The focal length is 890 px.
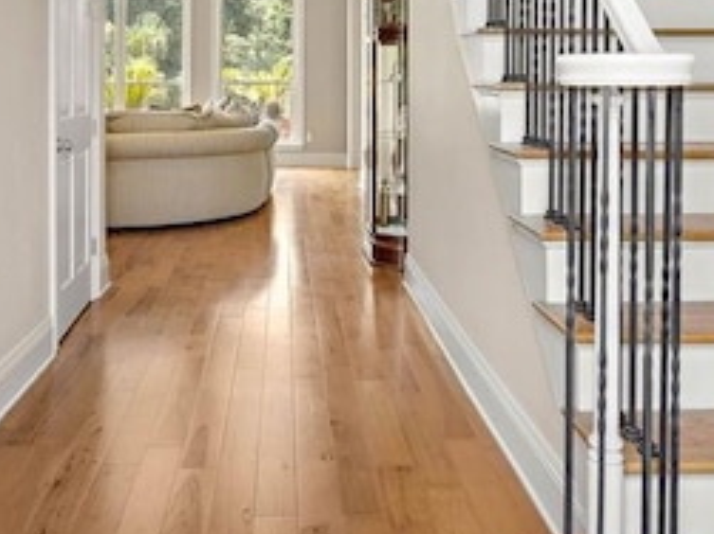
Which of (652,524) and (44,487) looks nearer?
(652,524)

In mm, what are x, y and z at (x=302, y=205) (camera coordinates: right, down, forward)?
(-489, -563, 7893)

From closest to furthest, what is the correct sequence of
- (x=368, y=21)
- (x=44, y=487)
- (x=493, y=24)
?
(x=44, y=487), (x=493, y=24), (x=368, y=21)

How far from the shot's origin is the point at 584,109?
5.92 ft

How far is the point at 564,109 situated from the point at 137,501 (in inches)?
56.9

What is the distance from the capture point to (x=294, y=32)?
36.4 ft

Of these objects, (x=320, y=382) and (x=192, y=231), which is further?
(x=192, y=231)

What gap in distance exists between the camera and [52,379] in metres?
3.22

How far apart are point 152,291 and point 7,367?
1659mm

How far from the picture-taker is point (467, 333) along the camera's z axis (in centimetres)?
329

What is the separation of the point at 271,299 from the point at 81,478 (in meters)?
2.04

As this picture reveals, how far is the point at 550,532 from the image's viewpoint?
2.25m

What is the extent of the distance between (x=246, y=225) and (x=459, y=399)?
386cm

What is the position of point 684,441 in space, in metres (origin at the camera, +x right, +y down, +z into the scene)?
(0.67, 0.35, 1.97)

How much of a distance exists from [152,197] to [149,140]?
415mm

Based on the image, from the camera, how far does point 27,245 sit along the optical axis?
3.11 m

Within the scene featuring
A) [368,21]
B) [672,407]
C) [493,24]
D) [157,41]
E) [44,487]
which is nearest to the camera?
[672,407]

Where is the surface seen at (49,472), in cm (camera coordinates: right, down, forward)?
(-84, 55, 250)

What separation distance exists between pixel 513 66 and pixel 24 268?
1.79 meters

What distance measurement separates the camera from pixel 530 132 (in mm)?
2490

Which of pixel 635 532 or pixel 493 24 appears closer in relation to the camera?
pixel 635 532

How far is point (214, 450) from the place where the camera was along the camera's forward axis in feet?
8.71

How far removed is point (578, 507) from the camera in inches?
83.8
